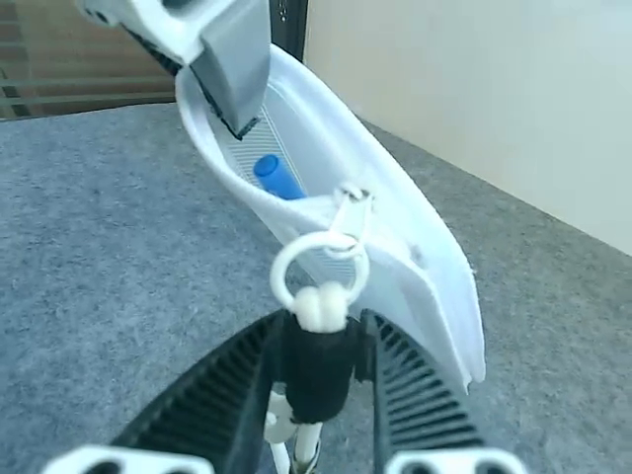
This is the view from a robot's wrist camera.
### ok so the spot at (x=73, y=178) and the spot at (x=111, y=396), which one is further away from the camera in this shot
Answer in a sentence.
It's the spot at (x=73, y=178).

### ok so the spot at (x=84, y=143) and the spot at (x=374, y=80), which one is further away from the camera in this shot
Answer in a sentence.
It's the spot at (x=374, y=80).

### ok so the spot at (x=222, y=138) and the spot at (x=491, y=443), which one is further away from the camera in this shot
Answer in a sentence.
It's the spot at (x=222, y=138).

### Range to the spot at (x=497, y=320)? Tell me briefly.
Roughly 33.0 cm from the viewpoint.

